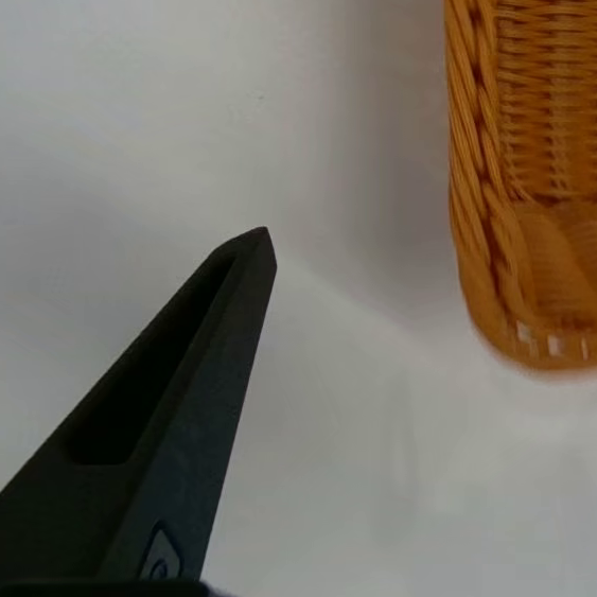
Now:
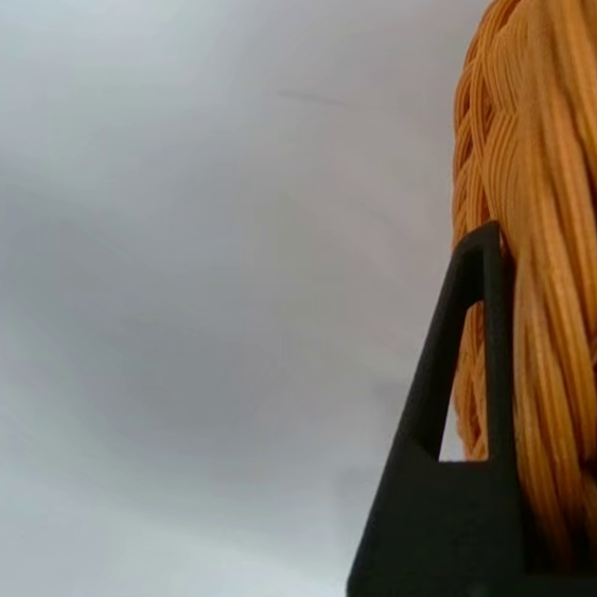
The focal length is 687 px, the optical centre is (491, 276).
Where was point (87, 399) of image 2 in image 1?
[381, 241]
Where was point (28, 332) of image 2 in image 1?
[351, 180]
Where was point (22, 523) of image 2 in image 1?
[324, 333]
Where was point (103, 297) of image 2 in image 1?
[404, 161]
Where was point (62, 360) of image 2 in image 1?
[369, 206]
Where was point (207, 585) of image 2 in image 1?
[439, 419]
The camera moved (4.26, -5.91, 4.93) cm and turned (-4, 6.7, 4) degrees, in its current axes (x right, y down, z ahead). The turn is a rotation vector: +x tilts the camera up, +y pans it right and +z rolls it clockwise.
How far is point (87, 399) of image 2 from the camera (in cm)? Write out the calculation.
In image 1: (381, 241)
Lens distortion: small
With the camera's turn undone = (381, 241) rotated by (4, -6.7, -4) degrees = (292, 202)
Disparity in x = 292 - 87 = 205 px
Pixels from centre = 292 - 491 = -199 px
Depth = (focal length · move right - pixels from centre · move ahead) / disparity = (687 · 4.26 - (-199) · 4.93) / 205 = (2926.62 - (-981.07)) / 205 = 3907.69 / 205 = 19.1 cm
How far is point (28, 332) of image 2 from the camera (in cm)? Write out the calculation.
In image 1: (351, 180)
Lens distortion: too large to triangulate
Estimated depth ≈ 17.6 cm
